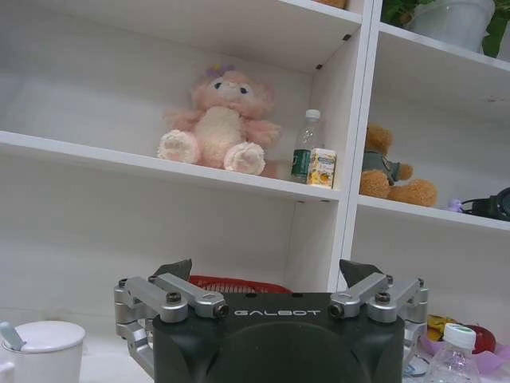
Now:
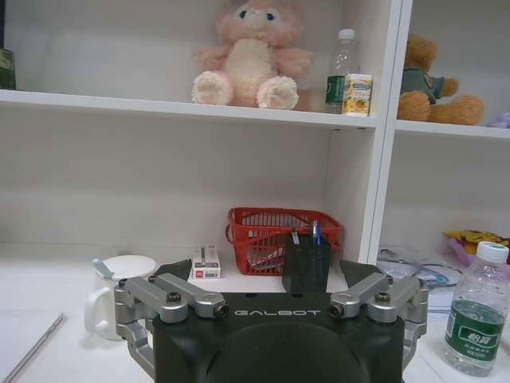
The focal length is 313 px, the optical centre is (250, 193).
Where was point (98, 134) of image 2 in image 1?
[51, 183]
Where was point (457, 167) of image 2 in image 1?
[415, 249]
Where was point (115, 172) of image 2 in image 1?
[61, 226]
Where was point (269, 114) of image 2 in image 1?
[235, 177]
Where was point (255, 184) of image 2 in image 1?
[214, 251]
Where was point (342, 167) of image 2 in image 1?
[305, 239]
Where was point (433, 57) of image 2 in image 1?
[389, 143]
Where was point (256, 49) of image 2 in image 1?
[228, 117]
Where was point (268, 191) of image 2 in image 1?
[227, 260]
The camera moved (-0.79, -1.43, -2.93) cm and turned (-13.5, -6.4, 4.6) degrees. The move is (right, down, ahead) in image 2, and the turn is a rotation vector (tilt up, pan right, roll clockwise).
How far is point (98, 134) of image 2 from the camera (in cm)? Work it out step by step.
Same point in image 1: (51, 183)
Lens distortion: small
Without the rotation = (51, 183) rotated by (13.5, 6.4, -4.6) degrees = (89, 125)
Shift in x = 89 − 98 = -9 px, too small to triangulate
Estimated depth ≈ 75.0 cm
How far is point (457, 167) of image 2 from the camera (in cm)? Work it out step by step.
Same point in image 1: (415, 249)
Lens distortion: small
Without the rotation = (415, 249) rotated by (13.5, 6.4, -4.6) degrees = (462, 160)
Shift in y = 160 − 167 = -7 px, too small to triangulate
Estimated depth ≈ 85.9 cm
